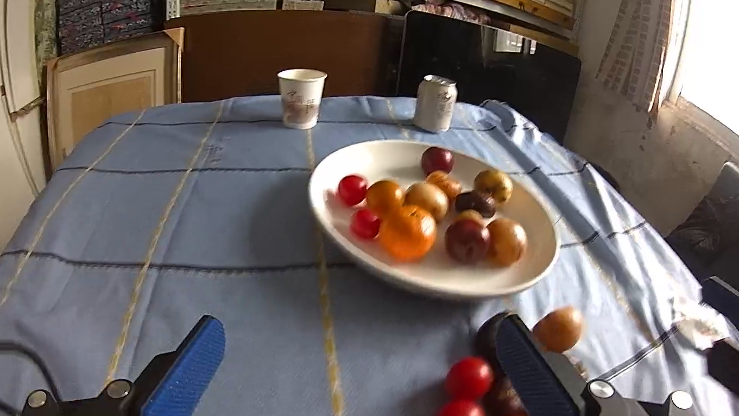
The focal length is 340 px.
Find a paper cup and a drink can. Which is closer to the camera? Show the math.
Paper cup: pixel (299, 85), depth ≈ 45.2 cm
Drink can: pixel (438, 92), depth ≈ 50.5 cm
Comparison: 45.2 < 50.5
Closer to the camera: paper cup
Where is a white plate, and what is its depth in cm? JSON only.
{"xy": [371, 153], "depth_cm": 39.5}
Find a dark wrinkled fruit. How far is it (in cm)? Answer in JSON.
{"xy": [468, 200], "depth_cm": 32.1}
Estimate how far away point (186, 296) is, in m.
0.232
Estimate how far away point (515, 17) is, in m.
1.206
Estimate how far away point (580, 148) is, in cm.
145.1
